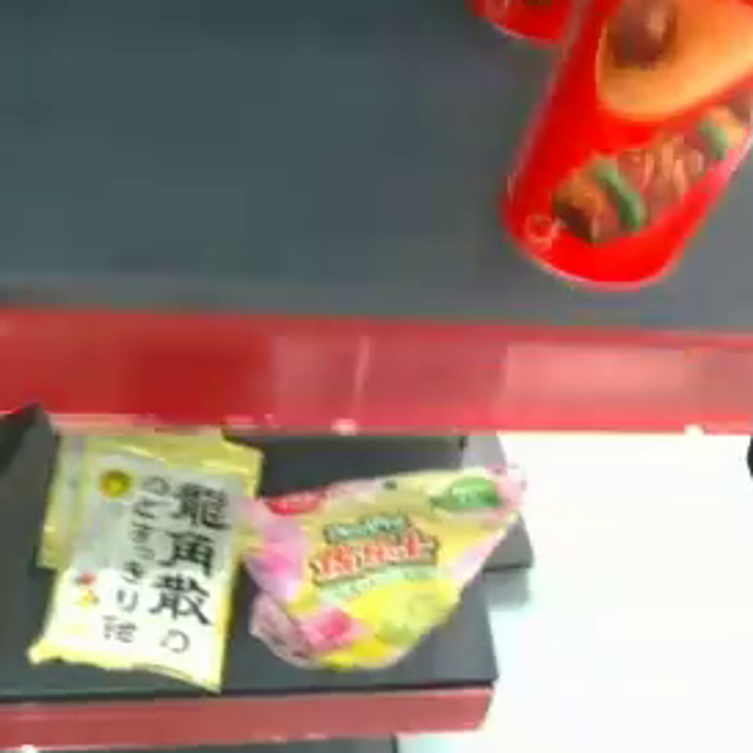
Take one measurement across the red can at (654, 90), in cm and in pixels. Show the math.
Physical size ~ 6.0 cm
Opposite edges: (572, 39), (747, 148)
Apparent size = sqrt((747 - 572)**2 + (148 - 39)**2) = 206 px
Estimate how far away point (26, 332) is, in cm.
27.2
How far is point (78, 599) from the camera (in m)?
0.64
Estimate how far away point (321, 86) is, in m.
0.35
